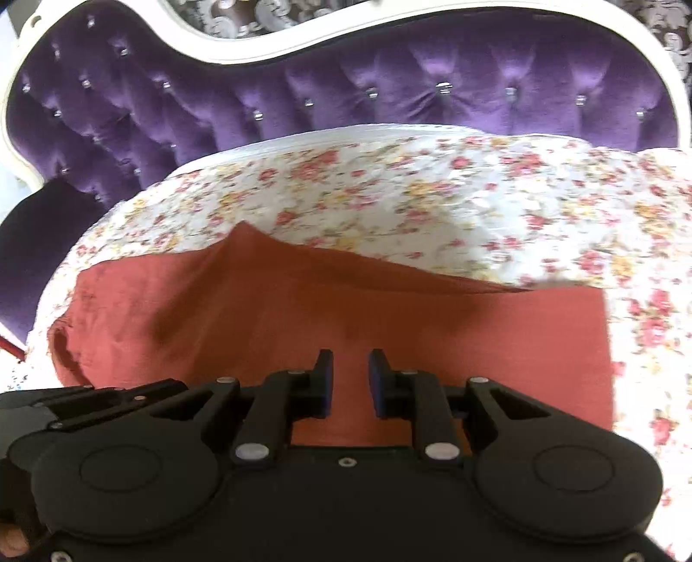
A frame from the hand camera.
the purple tufted headboard located at (346, 95) vs the spot at pixel (478, 535) nearer ... The spot at pixel (478, 535)
the folded pants located at (346, 303) depth value ... 238 mm
the spot at pixel (547, 416) camera depth ... 64 mm
farther item, the spot at pixel (550, 439) vs the spot at pixel (510, 97) ... The spot at pixel (510, 97)
